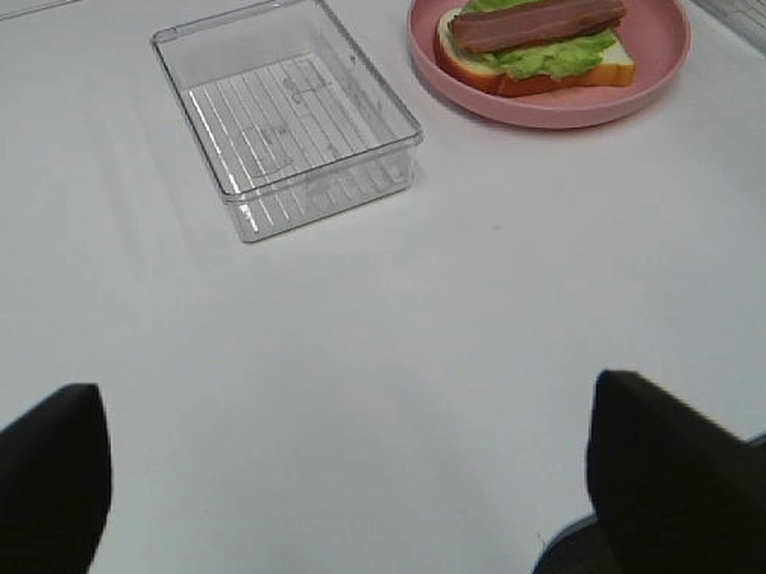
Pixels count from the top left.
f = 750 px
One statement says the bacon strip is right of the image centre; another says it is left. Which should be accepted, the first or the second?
The first.
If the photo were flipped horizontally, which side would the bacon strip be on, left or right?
Left.
